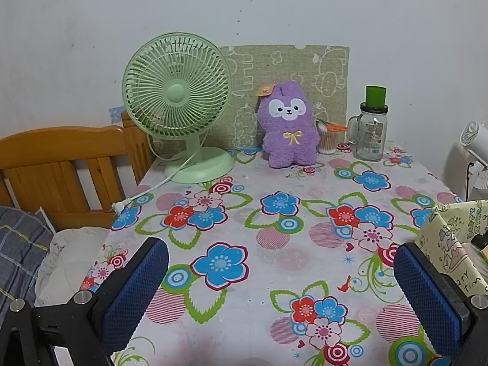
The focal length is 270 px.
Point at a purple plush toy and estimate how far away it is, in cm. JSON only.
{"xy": [285, 114], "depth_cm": 64.5}
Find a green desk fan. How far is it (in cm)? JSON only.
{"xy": [177, 84], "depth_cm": 45.4}
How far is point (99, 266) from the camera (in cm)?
33.6
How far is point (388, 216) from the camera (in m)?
0.464
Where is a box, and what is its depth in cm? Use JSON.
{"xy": [439, 235], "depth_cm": 28.3}
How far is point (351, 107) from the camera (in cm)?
76.7
